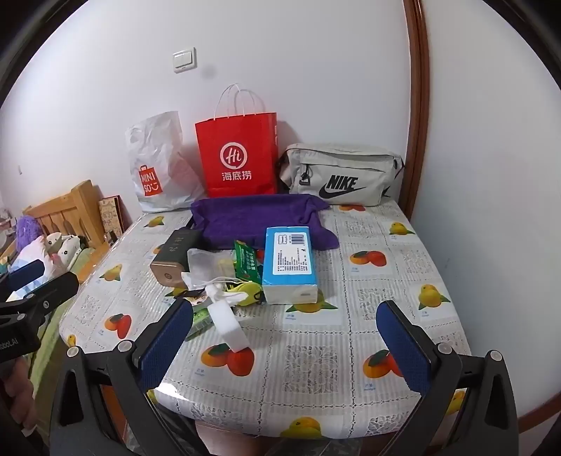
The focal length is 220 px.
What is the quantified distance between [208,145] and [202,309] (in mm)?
485

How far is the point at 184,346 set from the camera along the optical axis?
0.972 feet

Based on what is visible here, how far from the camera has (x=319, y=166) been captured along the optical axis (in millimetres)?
596

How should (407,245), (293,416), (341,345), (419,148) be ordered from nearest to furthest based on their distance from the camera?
(293,416)
(341,345)
(407,245)
(419,148)

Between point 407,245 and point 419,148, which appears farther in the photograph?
point 419,148

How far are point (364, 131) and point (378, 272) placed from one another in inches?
19.90

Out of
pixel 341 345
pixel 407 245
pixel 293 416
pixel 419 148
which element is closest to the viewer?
pixel 293 416

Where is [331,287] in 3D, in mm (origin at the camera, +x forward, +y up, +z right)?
(395, -92, 88)

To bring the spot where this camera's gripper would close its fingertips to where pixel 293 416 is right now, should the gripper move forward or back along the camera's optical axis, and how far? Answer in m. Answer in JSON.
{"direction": "forward", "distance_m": 0.082}

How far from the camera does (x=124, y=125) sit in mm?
618

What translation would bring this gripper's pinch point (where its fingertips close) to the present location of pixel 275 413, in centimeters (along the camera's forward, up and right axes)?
(8.6, -19.3, -1.4)

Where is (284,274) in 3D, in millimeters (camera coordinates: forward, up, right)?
(347, -58, -2)

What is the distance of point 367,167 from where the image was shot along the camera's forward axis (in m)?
0.589

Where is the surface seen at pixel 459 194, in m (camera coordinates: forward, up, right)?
(0.453, 0.125, 0.491)

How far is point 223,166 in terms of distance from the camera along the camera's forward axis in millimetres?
620

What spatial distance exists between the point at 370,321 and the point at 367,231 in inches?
10.77

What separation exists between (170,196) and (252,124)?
13.25 inches

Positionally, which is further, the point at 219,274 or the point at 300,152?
the point at 300,152

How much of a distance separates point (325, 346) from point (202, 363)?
19.3 cm

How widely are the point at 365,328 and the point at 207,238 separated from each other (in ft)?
1.238

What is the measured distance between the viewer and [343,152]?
0.584m

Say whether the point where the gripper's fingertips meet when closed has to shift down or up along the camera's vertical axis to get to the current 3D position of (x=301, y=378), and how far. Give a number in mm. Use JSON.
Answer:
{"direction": "down", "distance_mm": 160}

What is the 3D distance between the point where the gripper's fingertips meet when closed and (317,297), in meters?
0.264

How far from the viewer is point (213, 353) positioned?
290 millimetres

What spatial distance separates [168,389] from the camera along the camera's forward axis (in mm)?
228

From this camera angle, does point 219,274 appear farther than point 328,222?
No

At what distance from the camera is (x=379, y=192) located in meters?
0.622
